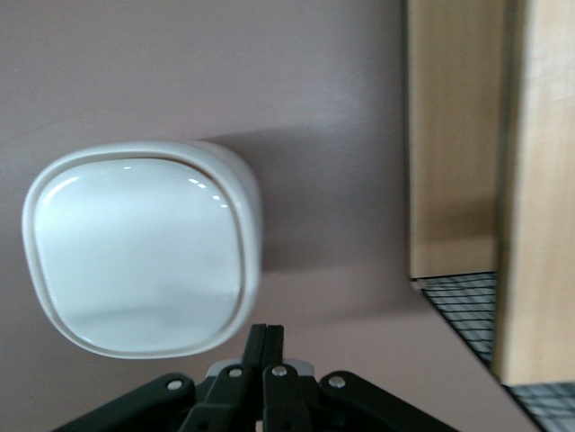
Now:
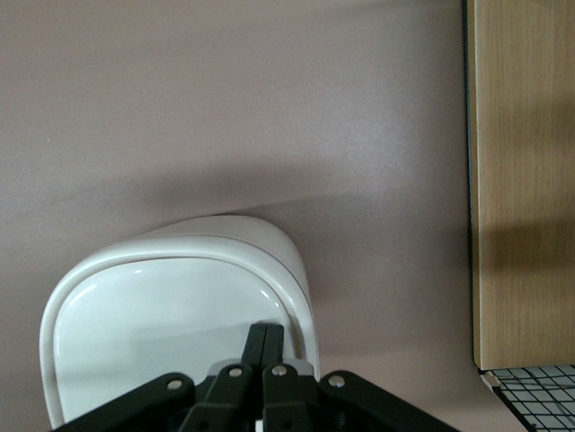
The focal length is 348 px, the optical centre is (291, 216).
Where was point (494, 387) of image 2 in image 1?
[422, 289]
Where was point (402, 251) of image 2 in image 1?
[348, 176]
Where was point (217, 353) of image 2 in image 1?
[172, 230]
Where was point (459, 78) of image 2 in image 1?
[399, 15]
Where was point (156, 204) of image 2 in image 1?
[122, 132]
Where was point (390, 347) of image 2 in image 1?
[337, 262]
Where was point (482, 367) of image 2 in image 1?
[414, 275]
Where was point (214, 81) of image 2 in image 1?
[172, 12]
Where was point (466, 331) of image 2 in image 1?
[402, 247]
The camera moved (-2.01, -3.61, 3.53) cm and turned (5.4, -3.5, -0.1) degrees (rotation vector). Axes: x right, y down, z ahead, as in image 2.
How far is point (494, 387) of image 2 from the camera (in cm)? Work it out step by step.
In image 1: (422, 289)
Lens distortion: small
With the camera's turn undone = (422, 289) rotated by (-5.4, 3.5, 0.1) degrees = (450, 327)
Disparity in y = 327 - 387 = -60 px
Pixels from centre = 327 - 216 = 111 px
Depth = (focal length × move down - pixels from centre × move ahead) / disparity = (348 × (-3.61) - 111 × 3.53) / (-60) = (-1256.28 - 391.83) / (-60) = -1648.11 / (-60) = 27.5 cm
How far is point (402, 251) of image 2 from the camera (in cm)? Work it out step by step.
In image 1: (348, 176)
Lens distortion: small
With the camera's turn undone = (348, 176) rotated by (-5.4, 3.5, 0.1) degrees = (370, 209)
Disparity in y = 209 - 251 = -42 px
Pixels from centre = 209 - 216 = -7 px
Depth = (focal length × move down - pixels from centre × move ahead) / disparity = (348 × (-3.61) - (-7) × 3.53) / (-42) = (-1256.28 - (-24.71)) / (-42) = -1231.57 / (-42) = 29.3 cm
